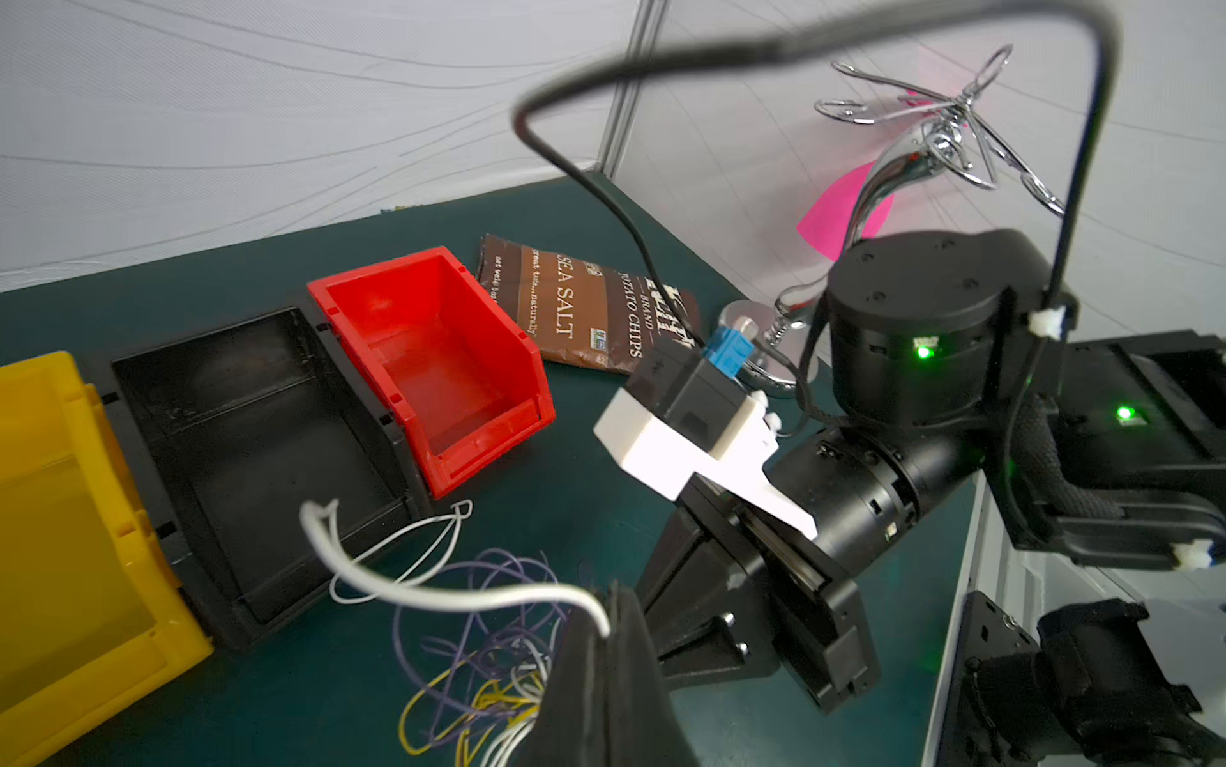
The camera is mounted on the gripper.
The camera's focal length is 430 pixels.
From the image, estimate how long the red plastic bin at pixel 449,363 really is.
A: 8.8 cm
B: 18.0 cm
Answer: B
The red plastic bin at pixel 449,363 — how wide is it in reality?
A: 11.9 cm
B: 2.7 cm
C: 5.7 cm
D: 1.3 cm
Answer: A
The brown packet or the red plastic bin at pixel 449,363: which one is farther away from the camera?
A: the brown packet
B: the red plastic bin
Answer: A
